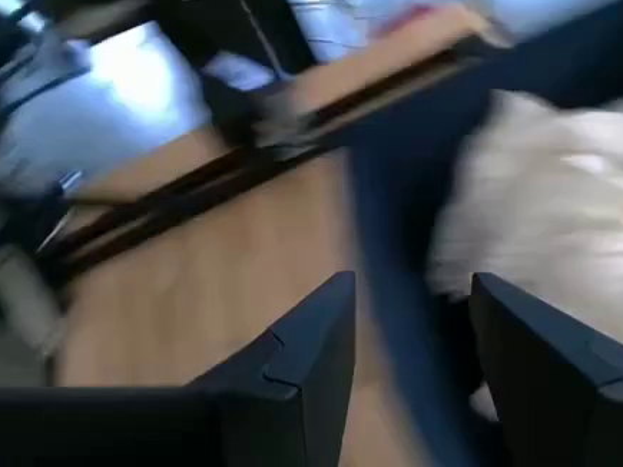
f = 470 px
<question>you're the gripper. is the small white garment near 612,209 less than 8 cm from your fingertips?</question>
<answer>nope</answer>
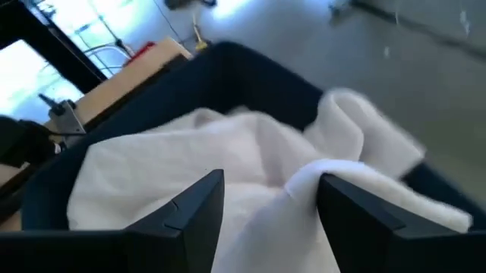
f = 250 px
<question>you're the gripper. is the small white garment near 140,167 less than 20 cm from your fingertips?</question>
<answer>yep</answer>
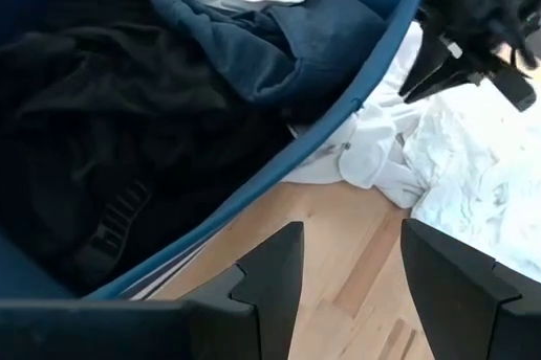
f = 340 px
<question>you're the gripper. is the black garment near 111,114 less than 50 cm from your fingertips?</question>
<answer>yep</answer>
